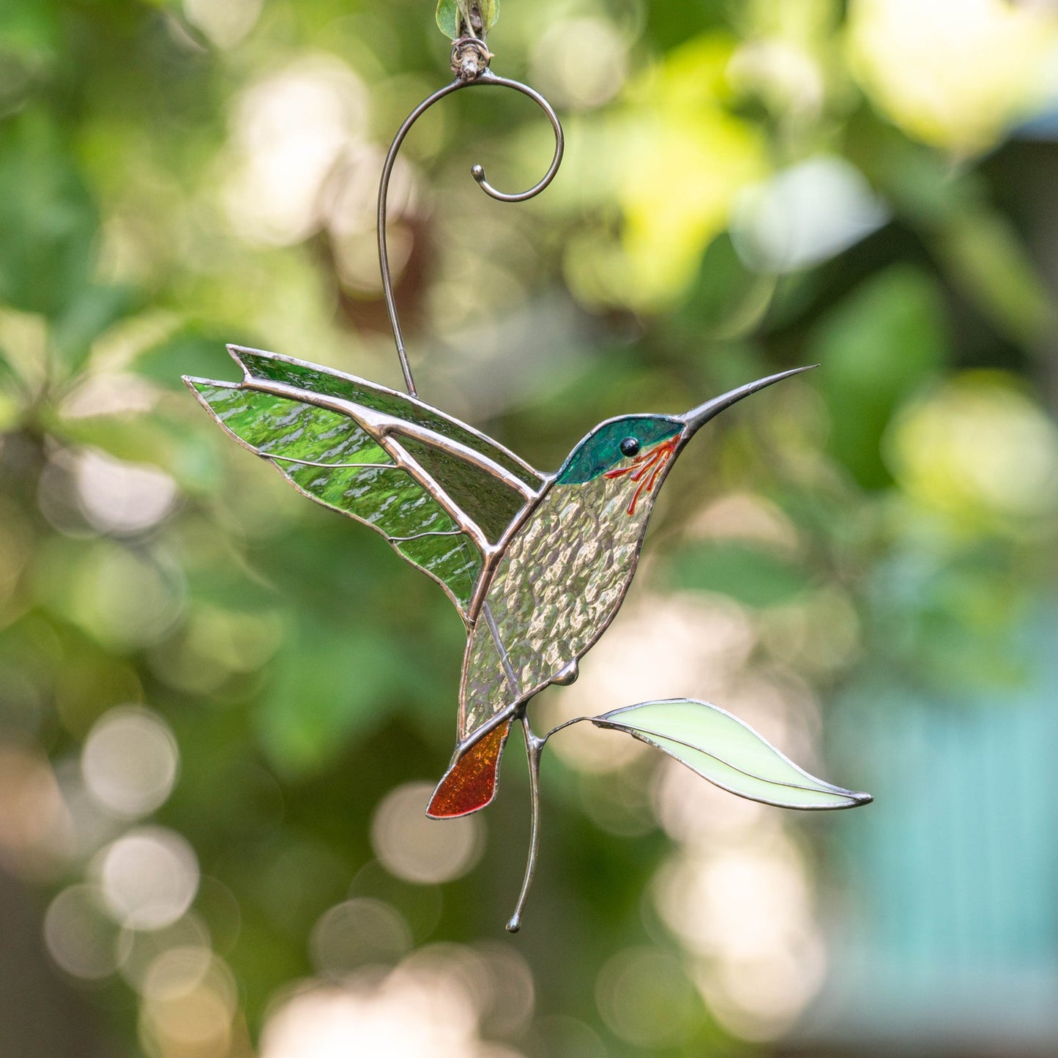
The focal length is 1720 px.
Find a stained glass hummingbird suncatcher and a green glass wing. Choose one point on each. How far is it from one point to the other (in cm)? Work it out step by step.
Stained glass hummingbird suncatcher: pixel (503, 537), depth ~ 40.6 cm
Green glass wing: pixel (380, 404), depth ~ 40.3 cm
Difference in the image plane ~ 4.2 cm
Depth difference = 40.6 - 40.3 = 0.3 cm
Straight-line distance = sqrt(difference in the image plane**2 + depth difference**2) = sqrt(4.2**2 + 0.3**2) = 4.2 cm
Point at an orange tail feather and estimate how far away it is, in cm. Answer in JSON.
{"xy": [471, 777], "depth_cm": 41.0}
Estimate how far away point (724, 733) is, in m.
0.400
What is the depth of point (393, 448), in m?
0.403
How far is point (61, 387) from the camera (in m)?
0.514
